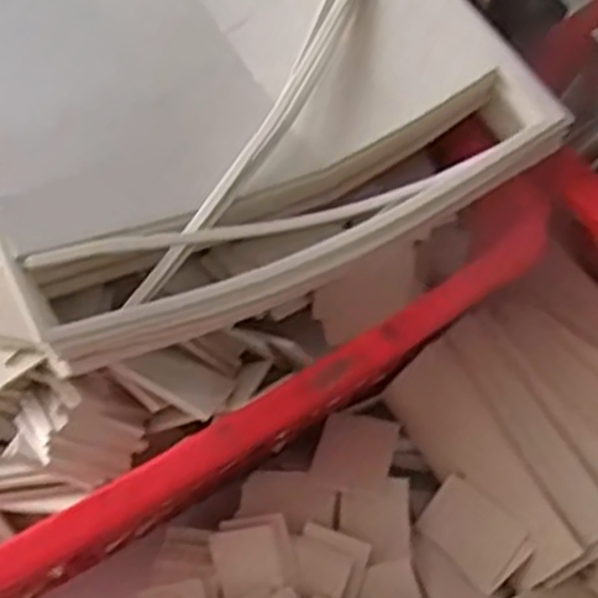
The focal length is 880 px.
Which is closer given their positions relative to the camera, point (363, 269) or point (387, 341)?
point (387, 341)

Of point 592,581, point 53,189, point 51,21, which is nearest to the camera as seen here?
point 53,189

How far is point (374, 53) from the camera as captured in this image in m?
0.47

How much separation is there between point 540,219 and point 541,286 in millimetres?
89

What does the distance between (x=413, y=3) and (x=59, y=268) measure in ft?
0.78

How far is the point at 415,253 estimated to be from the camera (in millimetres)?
492

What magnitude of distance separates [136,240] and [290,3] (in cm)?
17.7

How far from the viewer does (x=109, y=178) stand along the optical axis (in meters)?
0.43

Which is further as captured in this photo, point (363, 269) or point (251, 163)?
point (363, 269)

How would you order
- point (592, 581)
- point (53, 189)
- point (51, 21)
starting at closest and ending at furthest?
1. point (53, 189)
2. point (51, 21)
3. point (592, 581)

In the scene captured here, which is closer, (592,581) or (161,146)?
(161,146)

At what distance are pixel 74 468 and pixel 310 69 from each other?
0.24 m

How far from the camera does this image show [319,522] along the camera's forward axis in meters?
0.50

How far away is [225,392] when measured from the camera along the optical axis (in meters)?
0.45

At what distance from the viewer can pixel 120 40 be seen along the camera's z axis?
0.47 metres

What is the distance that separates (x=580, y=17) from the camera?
540mm

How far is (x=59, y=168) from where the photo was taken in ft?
1.39

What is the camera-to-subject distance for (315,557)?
1.591ft

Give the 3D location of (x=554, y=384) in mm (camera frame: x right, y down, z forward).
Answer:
(146, 49, 510)

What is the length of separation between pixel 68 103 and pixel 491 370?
0.918ft

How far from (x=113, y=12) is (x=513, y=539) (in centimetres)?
36.7

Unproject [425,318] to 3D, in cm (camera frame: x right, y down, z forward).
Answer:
(6.2, 0.9, 43.3)

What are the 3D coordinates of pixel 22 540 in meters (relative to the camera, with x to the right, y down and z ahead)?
(-0.118, 0.103, 0.373)
